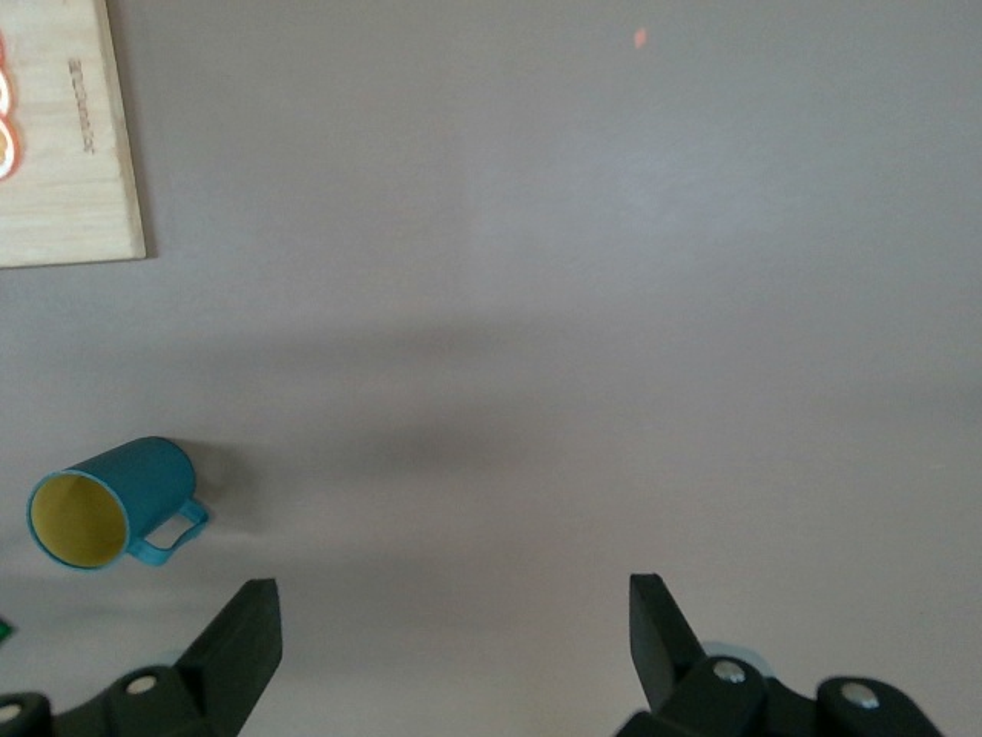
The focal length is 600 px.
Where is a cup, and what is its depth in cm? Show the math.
Position in the image: (94, 510)
Edges: (95, 457), (134, 556)
Span in pixels = √((134 - 95)² + (556 - 457)²) = 106 px
True span ≈ 8.2 cm
Distance from the camera = focal length · true span / span in pixels = 600 · 8.2 / 106 = 46.4 cm
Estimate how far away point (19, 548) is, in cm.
56.7
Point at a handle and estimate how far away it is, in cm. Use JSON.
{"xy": [144, 551], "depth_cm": 47.0}
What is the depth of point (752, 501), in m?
0.500
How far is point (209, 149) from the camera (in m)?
0.483
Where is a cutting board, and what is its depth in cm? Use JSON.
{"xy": [69, 208], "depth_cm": 47.4}
